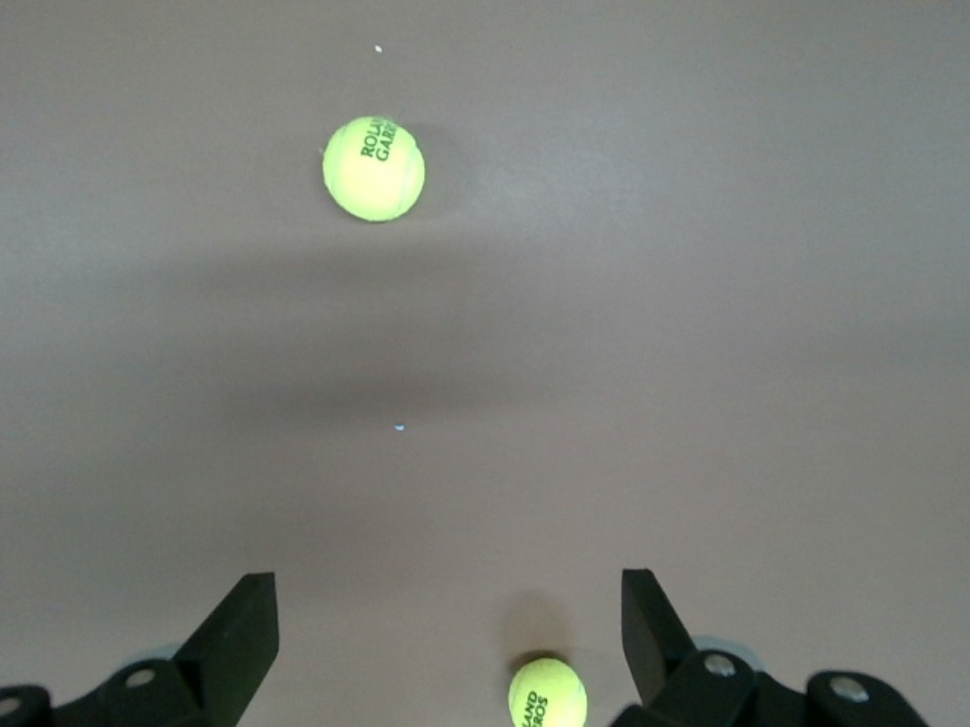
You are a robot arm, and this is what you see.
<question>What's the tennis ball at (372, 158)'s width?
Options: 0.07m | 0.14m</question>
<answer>0.07m</answer>
